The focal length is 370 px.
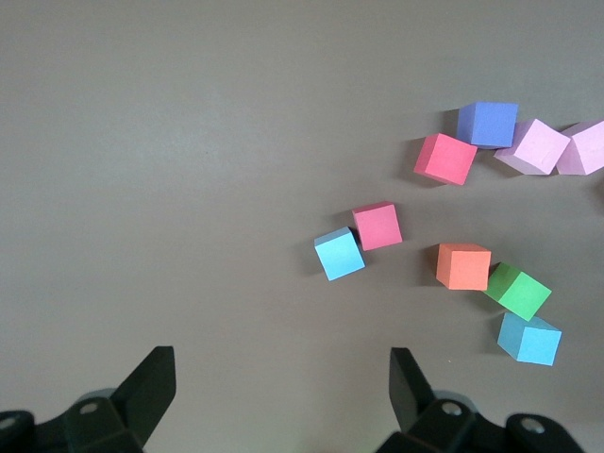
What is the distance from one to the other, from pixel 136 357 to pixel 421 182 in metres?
0.59

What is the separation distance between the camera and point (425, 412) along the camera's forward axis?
106 millimetres

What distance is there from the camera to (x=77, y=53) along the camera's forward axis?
57.5 cm

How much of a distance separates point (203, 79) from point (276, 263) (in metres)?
0.32

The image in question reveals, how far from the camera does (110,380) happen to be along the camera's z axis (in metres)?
0.67

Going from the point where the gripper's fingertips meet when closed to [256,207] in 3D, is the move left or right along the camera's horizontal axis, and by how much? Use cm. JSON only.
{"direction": "left", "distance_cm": 7.1}

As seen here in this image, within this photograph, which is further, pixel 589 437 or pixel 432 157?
pixel 589 437

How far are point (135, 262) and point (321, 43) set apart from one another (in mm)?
475

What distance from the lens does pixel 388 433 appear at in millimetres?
676

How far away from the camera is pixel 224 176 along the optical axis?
60.3 centimetres

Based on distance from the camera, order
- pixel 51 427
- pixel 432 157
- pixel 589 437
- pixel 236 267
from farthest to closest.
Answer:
pixel 589 437, pixel 236 267, pixel 432 157, pixel 51 427

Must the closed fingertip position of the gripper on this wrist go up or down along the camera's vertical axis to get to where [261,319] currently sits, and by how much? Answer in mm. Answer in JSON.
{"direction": "down", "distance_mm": 94}

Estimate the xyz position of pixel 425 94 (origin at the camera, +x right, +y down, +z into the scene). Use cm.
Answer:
(19.1, -21.6, 57.9)

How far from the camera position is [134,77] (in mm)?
580

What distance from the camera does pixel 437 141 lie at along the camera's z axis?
20.93 inches

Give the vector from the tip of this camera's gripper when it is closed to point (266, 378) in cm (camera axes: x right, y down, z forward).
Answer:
(-5.9, 20.7, 49.6)

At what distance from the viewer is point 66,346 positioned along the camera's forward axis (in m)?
0.66

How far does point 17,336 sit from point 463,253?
2.567 feet

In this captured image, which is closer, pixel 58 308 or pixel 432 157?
pixel 432 157

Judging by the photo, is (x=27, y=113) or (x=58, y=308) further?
(x=58, y=308)

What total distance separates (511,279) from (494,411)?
27.3 centimetres

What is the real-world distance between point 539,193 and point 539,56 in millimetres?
216

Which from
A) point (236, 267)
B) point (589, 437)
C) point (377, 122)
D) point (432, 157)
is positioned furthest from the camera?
point (589, 437)

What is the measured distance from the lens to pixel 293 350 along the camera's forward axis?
651 mm

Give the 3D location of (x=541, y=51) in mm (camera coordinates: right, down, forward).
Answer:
(369, -280, 566)

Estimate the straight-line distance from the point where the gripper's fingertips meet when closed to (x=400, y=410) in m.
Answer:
0.06

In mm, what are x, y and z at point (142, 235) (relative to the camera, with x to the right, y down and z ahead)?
(-276, 8, 621)
